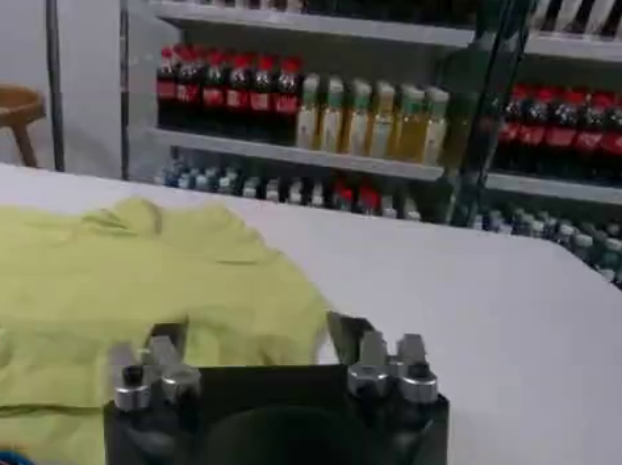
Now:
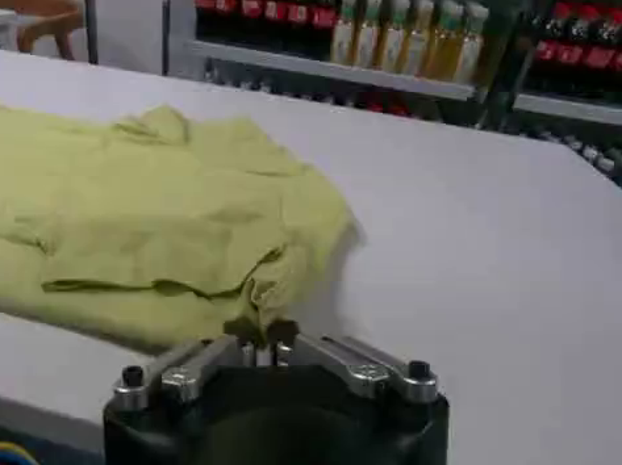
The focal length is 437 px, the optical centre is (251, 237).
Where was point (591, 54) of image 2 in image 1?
[553, 134]
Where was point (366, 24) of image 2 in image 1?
[329, 110]
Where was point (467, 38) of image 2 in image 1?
[430, 121]
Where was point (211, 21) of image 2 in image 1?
[172, 110]
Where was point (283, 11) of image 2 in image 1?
[245, 99]
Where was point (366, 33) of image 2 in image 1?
[329, 118]
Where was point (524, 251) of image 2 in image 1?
[549, 422]
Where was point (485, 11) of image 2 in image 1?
[446, 95]
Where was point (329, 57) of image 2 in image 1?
[294, 142]
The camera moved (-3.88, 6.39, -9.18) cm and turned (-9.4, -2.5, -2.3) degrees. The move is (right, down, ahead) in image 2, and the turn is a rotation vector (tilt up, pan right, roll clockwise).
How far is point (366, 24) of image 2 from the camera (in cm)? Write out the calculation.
In image 1: (329, 110)
Lens distortion: small
Without the rotation = (329, 110) rotated by (9.4, 2.5, 2.3) degrees = (362, 30)
Disparity in y = 30 - 24 = 6 px, too small to triangulate
Estimated depth ≈ 124.1 cm
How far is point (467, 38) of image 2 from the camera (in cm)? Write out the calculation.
In image 1: (430, 121)
Lens distortion: small
Without the rotation = (430, 121) rotated by (9.4, 2.5, 2.3) degrees = (471, 45)
Disparity in y = 45 - 38 = 7 px, too small to triangulate
Estimated depth ≈ 120.4 cm
